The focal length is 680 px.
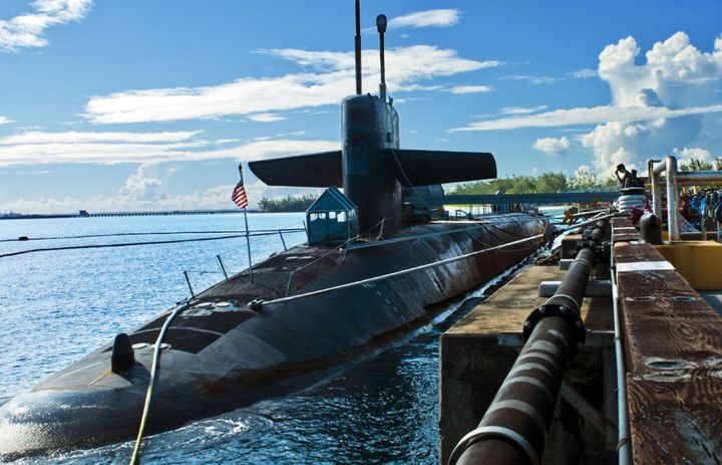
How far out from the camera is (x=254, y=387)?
977 centimetres

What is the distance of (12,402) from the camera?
28.1 feet

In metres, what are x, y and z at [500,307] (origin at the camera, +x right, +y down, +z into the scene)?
(1.30, 0.70, 6.34)

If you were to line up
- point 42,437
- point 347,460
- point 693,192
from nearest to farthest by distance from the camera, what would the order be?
point 42,437 < point 347,460 < point 693,192

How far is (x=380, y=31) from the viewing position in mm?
20750

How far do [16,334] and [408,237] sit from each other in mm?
14645

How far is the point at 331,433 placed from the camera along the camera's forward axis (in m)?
9.84

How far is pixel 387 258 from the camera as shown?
16031 millimetres

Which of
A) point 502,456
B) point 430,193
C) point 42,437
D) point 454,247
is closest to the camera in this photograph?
point 502,456

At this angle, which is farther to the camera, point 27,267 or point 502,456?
point 27,267

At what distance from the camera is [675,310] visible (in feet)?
11.2

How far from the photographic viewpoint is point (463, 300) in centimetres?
1986

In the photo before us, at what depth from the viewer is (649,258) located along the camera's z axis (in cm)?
582

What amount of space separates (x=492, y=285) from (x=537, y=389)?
21686mm

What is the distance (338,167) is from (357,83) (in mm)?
2394

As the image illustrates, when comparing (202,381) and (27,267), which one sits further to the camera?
(27,267)

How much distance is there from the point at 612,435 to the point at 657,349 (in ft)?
7.84

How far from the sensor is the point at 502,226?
2905 cm

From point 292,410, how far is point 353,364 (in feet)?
7.36

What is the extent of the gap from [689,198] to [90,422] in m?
20.5

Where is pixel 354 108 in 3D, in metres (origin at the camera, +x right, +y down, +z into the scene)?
(-0.17, -3.18, 17.55)

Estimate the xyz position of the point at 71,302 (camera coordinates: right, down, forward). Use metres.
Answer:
(-13.86, 3.36, 32.59)

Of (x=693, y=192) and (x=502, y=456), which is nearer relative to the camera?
(x=502, y=456)
